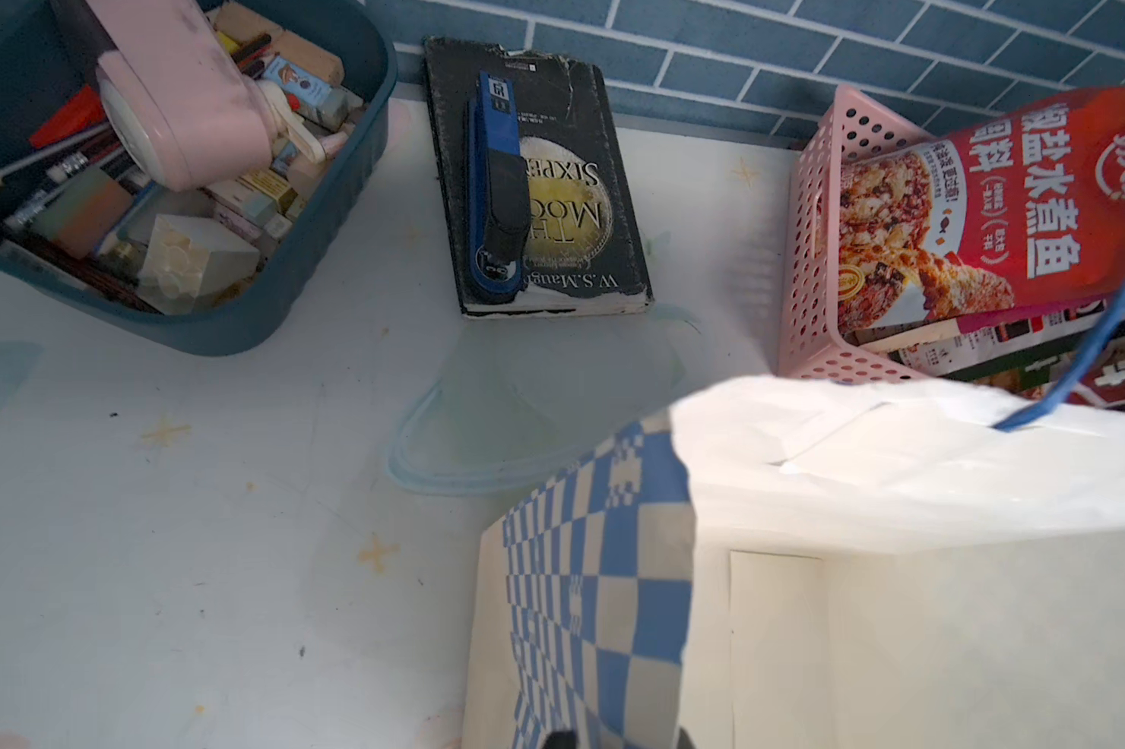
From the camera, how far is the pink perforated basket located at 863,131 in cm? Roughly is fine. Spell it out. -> Forty-eight centimetres
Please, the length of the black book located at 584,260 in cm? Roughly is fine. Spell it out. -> Twenty-one centimetres
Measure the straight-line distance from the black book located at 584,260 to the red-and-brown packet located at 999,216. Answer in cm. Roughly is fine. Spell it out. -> Thirty-two centimetres
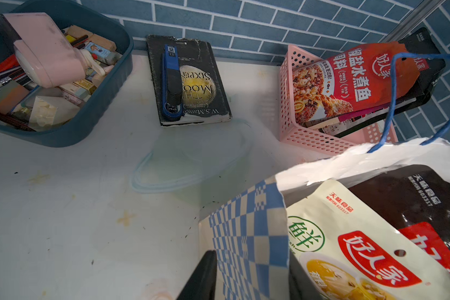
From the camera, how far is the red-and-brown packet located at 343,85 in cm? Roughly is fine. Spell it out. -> Forty-two centimetres
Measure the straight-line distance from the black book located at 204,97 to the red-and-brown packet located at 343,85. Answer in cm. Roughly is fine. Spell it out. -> Thirty-two centimetres
